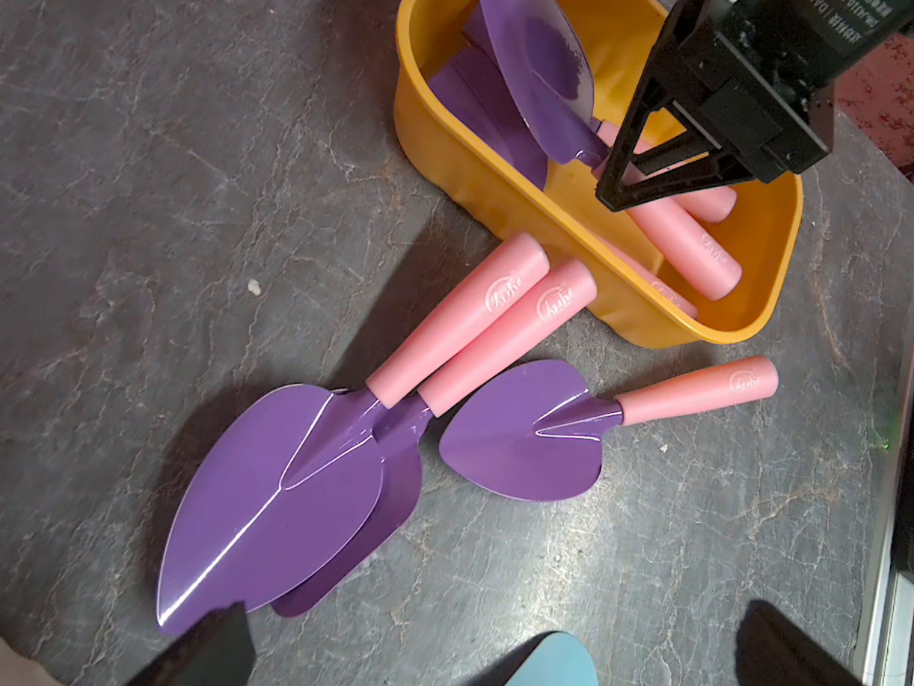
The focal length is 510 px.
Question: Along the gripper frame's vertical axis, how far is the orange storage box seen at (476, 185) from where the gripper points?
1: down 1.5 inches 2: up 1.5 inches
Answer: 2

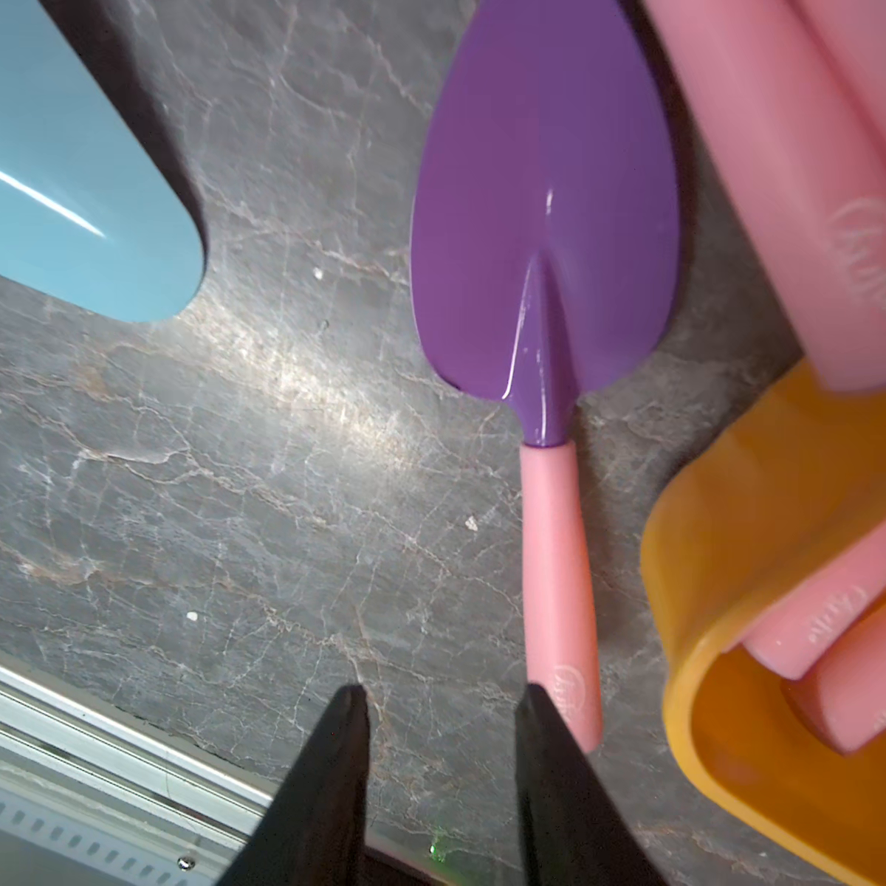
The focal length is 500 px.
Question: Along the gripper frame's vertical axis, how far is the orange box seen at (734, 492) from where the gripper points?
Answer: up 0.6 inches

